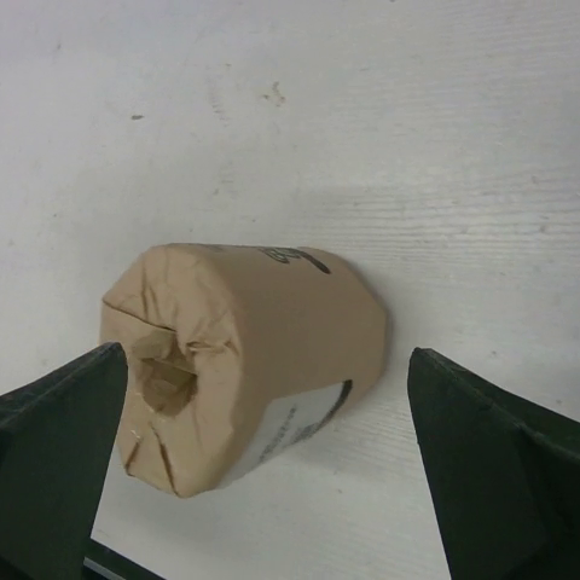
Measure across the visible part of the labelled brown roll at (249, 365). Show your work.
Actual size ~ 9.5 cm
Opposite edges: (231, 247), (264, 461)
Apparent size = sqrt((264 - 231)**2 + (461 - 247)**2) = 217 px
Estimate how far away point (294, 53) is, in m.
0.320
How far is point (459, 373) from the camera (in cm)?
11.7
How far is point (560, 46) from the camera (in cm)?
24.1
